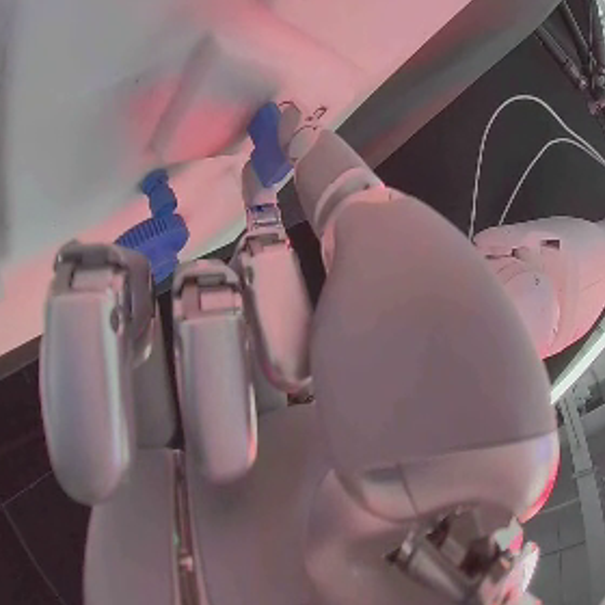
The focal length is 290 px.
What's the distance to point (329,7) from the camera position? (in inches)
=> Around 3.3 inches.
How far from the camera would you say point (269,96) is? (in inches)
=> Around 4.6 inches.
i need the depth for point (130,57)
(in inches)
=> Around 2.5 inches.
